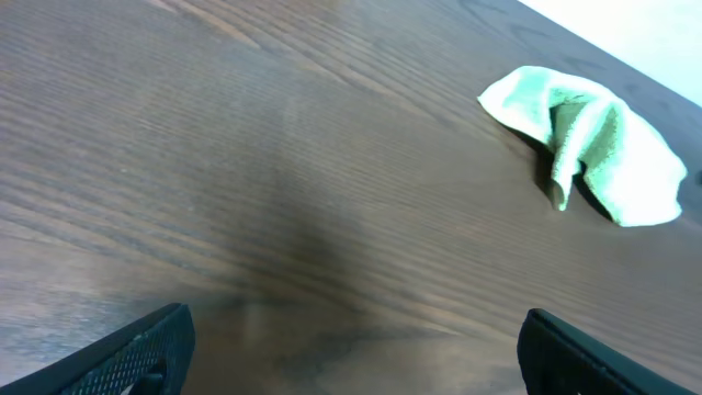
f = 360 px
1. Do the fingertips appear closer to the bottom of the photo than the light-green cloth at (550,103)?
yes
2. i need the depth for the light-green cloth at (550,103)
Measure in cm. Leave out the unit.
37.3
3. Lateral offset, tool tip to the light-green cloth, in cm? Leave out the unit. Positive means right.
20.7
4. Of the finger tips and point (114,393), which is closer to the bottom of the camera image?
point (114,393)
